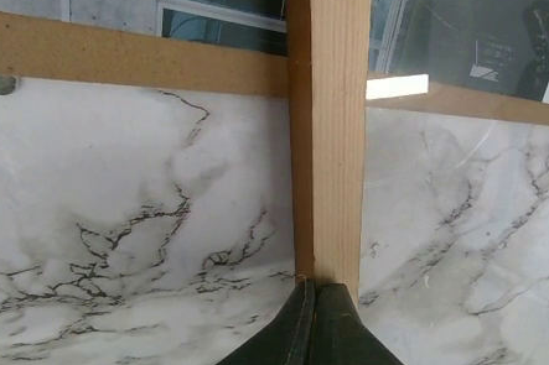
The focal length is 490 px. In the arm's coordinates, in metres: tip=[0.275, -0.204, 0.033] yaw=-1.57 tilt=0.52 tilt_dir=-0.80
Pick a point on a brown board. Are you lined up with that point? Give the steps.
Brown board: at (104, 56)
Going straight down, the gripper lands at: (299, 259)
Gap right in the picture ≈ -0.045 m
Gap up in the picture ≈ 0.071 m
Picture right, in the arm's axes = (cos(yaw), sin(yaw)) = (cos(-1.57), sin(-1.57)) = (0.001, -1.000)
Picture up, in the arm's axes = (-sin(yaw), cos(yaw)) = (1.000, 0.001)
Move = gap right × picture right + gap up × picture up = -0.045 × (0.001, -1.000) + 0.071 × (1.000, 0.001) = (0.071, 0.045) m
New position = tip + move = (0.275, -0.204) + (0.071, 0.045) = (0.346, -0.159) m
Distance to move = √(0.071² + 0.045²) = 0.084 m
Lined up (within 0.02 m)? 0.084 ≥ 0.02, so no
